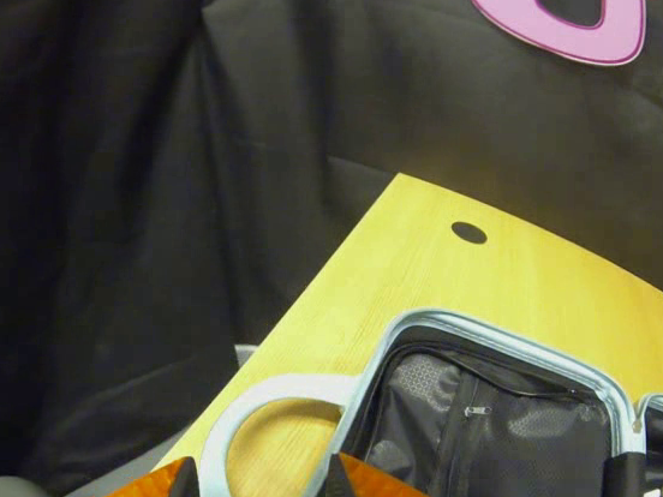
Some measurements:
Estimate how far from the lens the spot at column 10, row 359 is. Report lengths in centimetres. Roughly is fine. From where the picture was taken, the spot at column 10, row 359 is about 38 centimetres away.
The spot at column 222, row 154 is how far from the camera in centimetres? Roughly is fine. The distance between the camera and the spot at column 222, row 154 comes out to 69 centimetres.
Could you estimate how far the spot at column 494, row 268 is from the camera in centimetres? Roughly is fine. The spot at column 494, row 268 has a depth from the camera of 46 centimetres.
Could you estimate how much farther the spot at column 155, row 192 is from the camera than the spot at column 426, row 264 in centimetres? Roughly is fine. Measured from the camera, the spot at column 155, row 192 sits behind the spot at column 426, row 264 by 15 centimetres.
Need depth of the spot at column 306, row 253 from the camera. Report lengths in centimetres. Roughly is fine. From the viewpoint of this photo, the spot at column 306, row 253 is 84 centimetres away.
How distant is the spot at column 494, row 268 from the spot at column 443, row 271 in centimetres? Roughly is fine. The spot at column 443, row 271 and the spot at column 494, row 268 sit about 8 centimetres from each other.
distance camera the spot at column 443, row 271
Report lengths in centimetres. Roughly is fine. Seen from the camera, the spot at column 443, row 271 lies at a depth of 43 centimetres.
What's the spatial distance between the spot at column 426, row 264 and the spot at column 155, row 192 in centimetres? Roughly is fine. The vector from the spot at column 426, row 264 to the spot at column 155, row 192 has a length of 44 centimetres.
